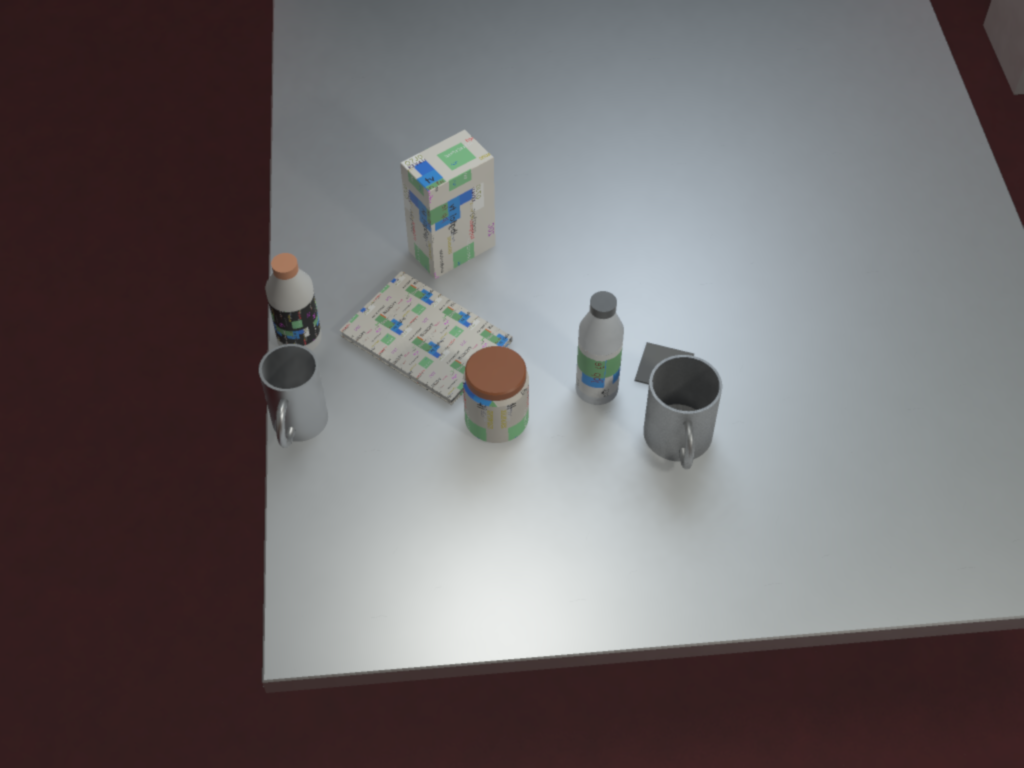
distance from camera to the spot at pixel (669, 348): 6 feet.
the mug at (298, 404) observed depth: 5 feet.
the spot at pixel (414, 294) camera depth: 6 feet.
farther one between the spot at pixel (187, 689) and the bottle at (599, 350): The spot at pixel (187, 689).
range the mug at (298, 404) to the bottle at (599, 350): 1 foot.
